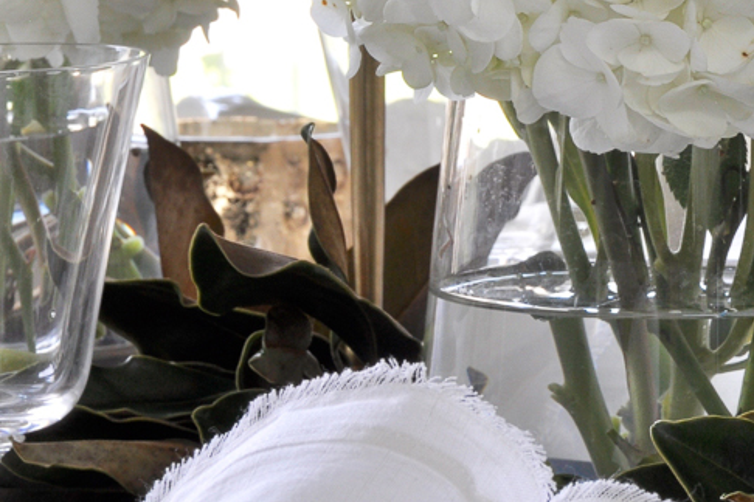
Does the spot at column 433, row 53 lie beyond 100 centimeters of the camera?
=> no
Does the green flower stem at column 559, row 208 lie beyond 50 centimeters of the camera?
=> yes
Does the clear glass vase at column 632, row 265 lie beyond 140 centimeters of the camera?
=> no
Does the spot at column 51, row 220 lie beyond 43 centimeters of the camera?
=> yes
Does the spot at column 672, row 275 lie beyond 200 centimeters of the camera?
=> no
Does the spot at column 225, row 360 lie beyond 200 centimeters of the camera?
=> no
